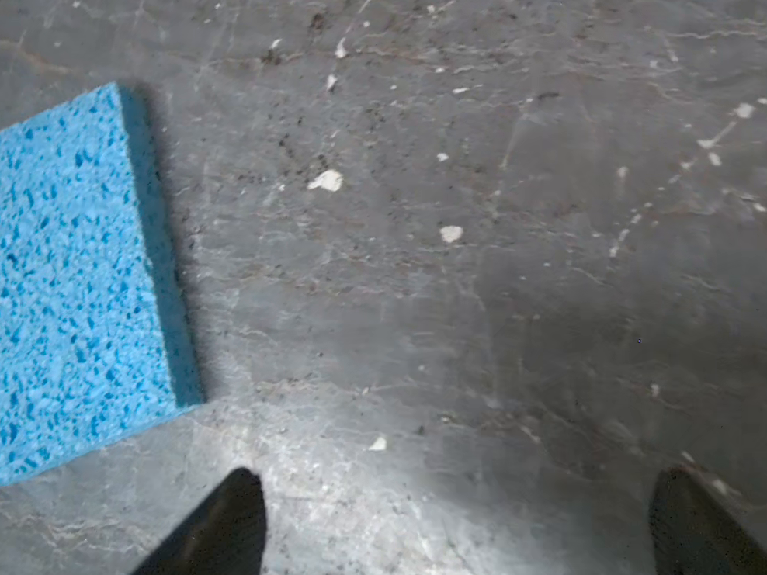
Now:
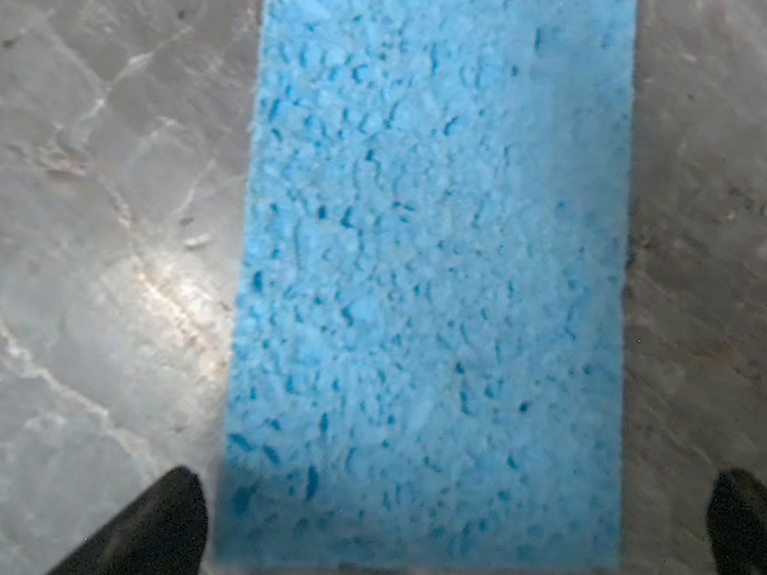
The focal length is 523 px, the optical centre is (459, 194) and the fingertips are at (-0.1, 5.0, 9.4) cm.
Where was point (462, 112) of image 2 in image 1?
[48, 213]
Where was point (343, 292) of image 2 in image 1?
[9, 329]
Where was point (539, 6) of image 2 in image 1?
[73, 143]
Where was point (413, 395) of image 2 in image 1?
[52, 364]
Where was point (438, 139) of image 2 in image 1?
[39, 232]
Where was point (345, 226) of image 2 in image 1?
[4, 297]
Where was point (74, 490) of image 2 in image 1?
out of view
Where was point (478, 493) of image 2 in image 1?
[94, 400]
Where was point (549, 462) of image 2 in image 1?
[127, 368]
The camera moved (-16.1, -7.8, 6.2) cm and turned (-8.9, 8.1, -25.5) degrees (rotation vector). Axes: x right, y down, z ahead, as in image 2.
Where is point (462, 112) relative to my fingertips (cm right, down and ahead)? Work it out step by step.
In image 1: (48, 213)
Lens distortion: small
With the camera's turn undone = (48, 213) rotated by (8.9, -8.1, 25.5) degrees = (-46, -98)
Disparity in x = -46 − 462 = -508 px
Pixels from centre = -46 − 459 = -505 px
Depth = (focal length × move right − pixels from centre × move ahead) ÷ disparity = (523 × (-16.1) − (-505) × 6.2) ÷ (-508) = (-8420.3 − (-3131)) ÷ (-508) = -5289.3 ÷ (-508) = 10.4 cm
Right of the camera = (x − centre x) × depth ÷ focal length = (462 − 459) × 10.4 ÷ 523 = 0.1 cm
Down from the camera = (y − centre y) × depth ÷ focal length = (112 − 194) × 10.4 ÷ 523 = -1.6 cm
Offset = (right, down, depth) − fingertips = (0.1, -1.6, 10.4) − (-0.1, 5.0, 9.4) = (0.2, -6.6, 1.0) cm
Is that point where the fingertips would close? no
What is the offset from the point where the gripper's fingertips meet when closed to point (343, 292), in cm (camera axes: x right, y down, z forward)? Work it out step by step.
In image 1: (9, 329)
Lens distortion: small
With the camera's turn undone = (9, 329) rotated by (8.9, -8.1, 25.5) degrees = (-137, 7)
Disparity in x = -137 − 343 = -480 px
Pixels from centre = -137 − 459 = -596 px
Depth = (focal length × move right − pixels from centre × move ahead) ÷ disparity = (523 × (-16.1) − (-596) × 6.2) ÷ (-480) = (-8420.3 − (-3695.2)) ÷ (-480) = -4725.1 ÷ (-480) = 9.8 cm
Right of the camera = (x − centre x) × depth ÷ focal length = (343 − 459) × 9.8 ÷ 523 = -2.2 cm
Down from the camera = (y − centre y) × depth ÷ focal length = (292 − 194) × 9.8 ÷ 523 = 1.8 cm
Offset = (right, down, depth) − fingertips = (-2.2, 1.8, 9.8) − (-0.1, 5.0, 9.4) = (-2.1, -3.2, 0.4) cm
Is that point where the fingertips would close? no
